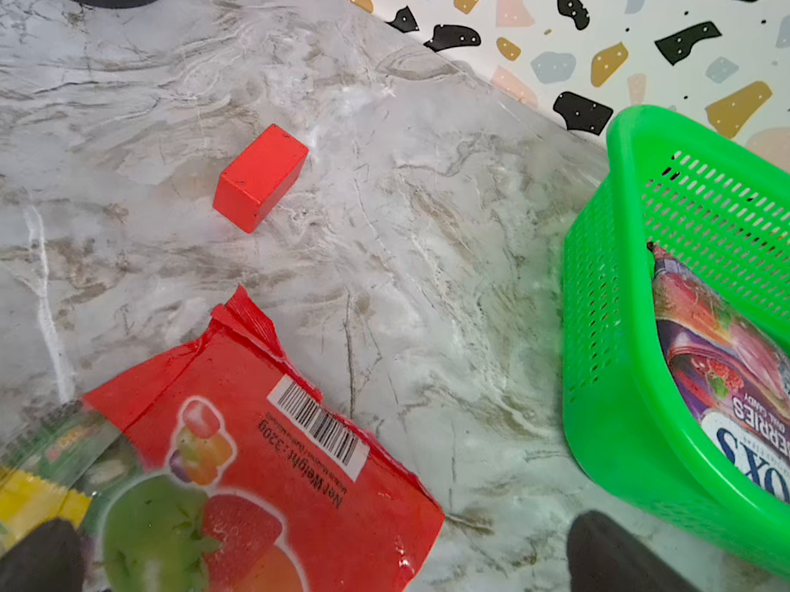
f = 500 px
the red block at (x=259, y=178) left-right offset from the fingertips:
4 cm to the left
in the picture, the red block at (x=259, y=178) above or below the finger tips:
above
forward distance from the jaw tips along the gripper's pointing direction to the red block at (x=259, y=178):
21 cm
